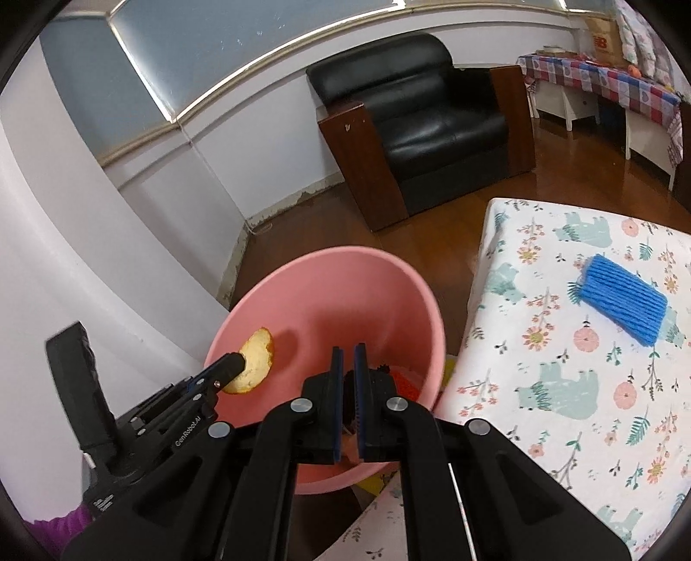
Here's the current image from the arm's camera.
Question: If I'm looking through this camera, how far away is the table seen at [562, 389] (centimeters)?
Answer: 12.6

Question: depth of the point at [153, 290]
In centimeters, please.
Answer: 63.9

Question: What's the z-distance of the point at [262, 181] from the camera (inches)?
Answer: 64.8

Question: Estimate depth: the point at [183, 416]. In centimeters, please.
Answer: 12.2

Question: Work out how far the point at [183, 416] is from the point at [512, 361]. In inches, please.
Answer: 8.6

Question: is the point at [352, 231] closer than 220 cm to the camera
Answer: yes

